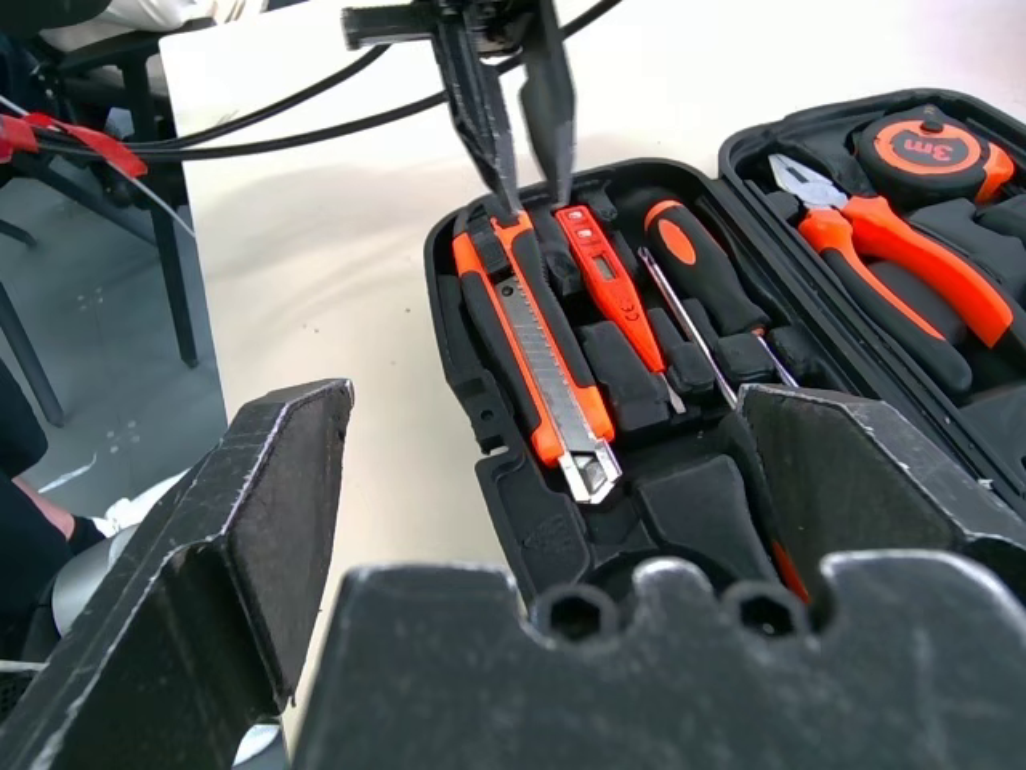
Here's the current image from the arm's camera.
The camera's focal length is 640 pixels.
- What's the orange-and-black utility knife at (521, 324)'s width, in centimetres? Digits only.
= 3.1
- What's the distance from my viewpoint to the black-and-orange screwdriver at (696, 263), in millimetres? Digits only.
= 269
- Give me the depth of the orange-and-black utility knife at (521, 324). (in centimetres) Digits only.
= 25.0
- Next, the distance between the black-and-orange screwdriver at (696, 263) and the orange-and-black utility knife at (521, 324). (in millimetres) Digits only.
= 82
